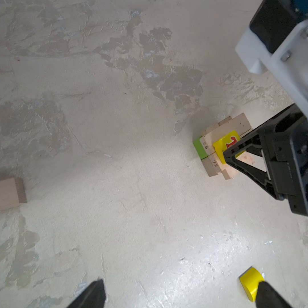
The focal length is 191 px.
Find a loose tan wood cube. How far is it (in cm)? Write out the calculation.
Position in the image: (3, 194)
Edges: (1, 180), (8, 209)
Size in pixels = √((8 − 1)² + (209 − 180)²) = 30 px
Actual size ≈ 3.2 cm
Distance from the camera = focal length × actual size ÷ size in pixels = 191 × 3.2 ÷ 30 = 20.4 cm
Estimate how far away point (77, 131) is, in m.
0.261
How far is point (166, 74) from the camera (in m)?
0.313
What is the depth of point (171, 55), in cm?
32.1
